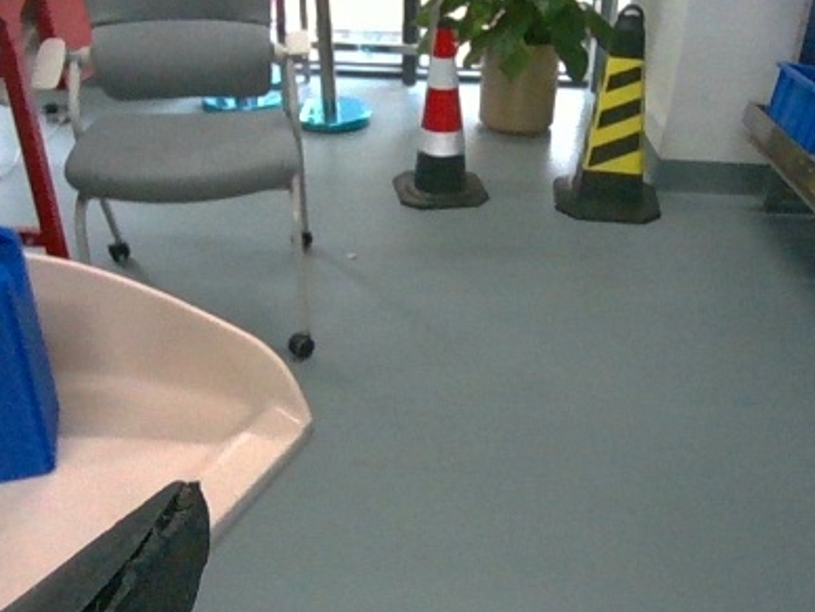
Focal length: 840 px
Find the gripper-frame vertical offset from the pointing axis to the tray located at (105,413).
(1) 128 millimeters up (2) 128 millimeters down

2

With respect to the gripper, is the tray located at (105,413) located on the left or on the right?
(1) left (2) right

1

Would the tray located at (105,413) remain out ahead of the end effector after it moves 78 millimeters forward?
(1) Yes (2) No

1

